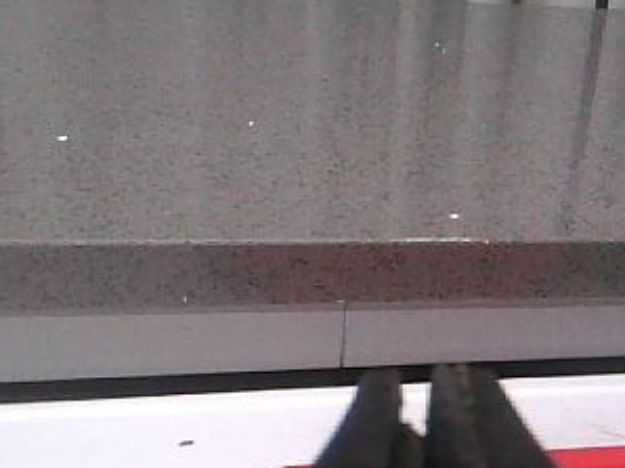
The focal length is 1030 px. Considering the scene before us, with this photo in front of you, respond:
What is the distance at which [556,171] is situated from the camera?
26.79 inches

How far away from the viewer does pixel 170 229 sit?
56.6 cm

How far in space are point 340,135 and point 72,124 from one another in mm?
179

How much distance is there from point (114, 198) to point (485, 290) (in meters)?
0.218

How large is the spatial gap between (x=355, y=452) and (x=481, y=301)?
505mm

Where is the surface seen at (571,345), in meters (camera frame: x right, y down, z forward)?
(0.159, 0.069, 0.623)

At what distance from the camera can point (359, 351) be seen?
0.607m

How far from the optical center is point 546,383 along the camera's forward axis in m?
0.616

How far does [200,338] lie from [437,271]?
13.8 cm

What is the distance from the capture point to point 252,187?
62.8 cm

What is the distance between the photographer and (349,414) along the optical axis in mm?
113

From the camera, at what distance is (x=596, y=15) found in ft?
3.805

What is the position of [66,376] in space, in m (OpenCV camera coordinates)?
(-0.134, 0.078, 0.592)

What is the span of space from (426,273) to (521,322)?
7.5 centimetres

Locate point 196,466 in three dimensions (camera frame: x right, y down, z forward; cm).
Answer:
(-5.8, 11.8, 53.6)

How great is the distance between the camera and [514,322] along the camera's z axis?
610 millimetres

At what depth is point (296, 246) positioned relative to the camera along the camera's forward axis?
1.840ft
